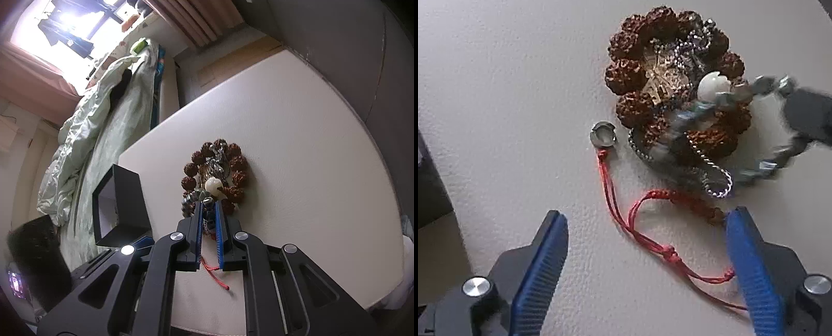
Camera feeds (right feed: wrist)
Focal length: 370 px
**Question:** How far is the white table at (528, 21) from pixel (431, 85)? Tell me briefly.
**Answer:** Just about 0.065m.

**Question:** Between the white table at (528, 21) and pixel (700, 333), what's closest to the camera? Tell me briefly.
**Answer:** Closer: pixel (700, 333)

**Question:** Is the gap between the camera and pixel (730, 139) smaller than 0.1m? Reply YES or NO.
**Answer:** NO.

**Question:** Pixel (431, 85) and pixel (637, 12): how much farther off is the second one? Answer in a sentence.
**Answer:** My estimate is 0.054m.

